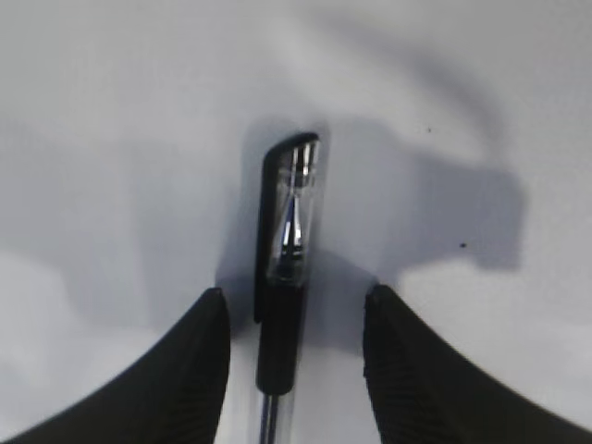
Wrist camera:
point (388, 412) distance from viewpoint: 9.5 centimeters
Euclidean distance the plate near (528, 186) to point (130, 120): Not in view
